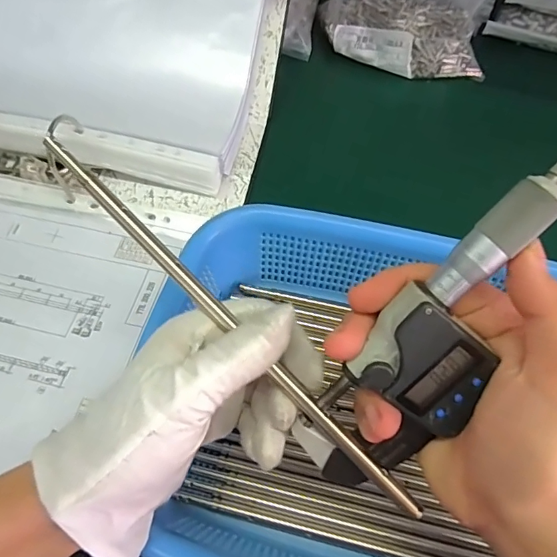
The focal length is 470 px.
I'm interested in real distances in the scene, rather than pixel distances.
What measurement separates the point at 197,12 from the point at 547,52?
0.355 meters

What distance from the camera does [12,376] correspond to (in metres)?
0.319

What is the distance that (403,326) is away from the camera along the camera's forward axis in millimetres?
176

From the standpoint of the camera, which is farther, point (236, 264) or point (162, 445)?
point (236, 264)

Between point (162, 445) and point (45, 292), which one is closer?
point (162, 445)

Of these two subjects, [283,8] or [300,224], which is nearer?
[300,224]

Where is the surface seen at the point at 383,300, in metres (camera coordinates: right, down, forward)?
(0.042, 0.009, 0.190)

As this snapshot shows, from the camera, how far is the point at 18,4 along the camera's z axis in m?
0.433

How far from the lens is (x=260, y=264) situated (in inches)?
13.44

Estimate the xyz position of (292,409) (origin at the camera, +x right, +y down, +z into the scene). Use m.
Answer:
(0.006, 0.057, 0.206)

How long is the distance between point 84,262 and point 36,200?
0.251ft

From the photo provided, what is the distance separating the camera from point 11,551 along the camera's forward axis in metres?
0.190

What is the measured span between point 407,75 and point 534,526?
0.418m

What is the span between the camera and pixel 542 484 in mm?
160

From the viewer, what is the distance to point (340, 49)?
0.477m

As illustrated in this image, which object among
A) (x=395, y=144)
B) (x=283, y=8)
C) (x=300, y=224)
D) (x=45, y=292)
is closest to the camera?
(x=300, y=224)

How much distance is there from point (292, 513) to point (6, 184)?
0.335 m

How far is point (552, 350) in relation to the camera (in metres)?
0.162

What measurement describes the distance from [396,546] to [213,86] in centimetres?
38.1

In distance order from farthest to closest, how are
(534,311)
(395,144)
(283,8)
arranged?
1. (395,144)
2. (283,8)
3. (534,311)

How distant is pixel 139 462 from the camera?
0.177 metres

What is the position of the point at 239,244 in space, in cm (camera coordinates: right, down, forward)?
(-2.6, -2.3, 31.7)

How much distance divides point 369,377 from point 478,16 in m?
0.460
